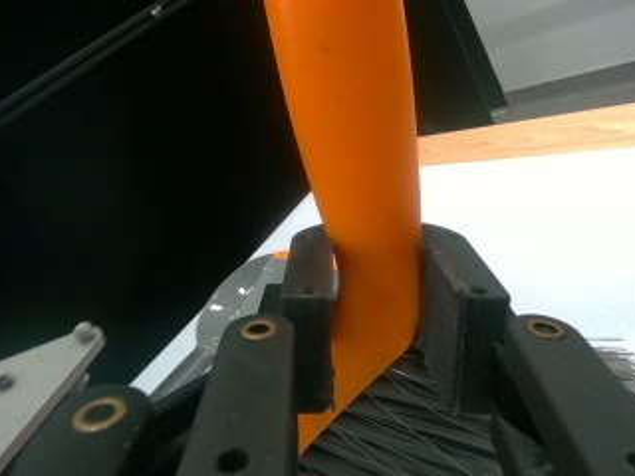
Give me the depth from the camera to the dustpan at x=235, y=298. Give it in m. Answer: 0.510
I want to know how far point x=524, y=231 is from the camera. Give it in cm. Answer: 32.0
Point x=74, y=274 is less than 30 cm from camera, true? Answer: no
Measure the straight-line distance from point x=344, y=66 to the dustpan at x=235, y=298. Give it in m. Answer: 0.454
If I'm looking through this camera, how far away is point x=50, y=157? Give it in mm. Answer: 568
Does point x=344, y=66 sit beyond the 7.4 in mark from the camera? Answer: no
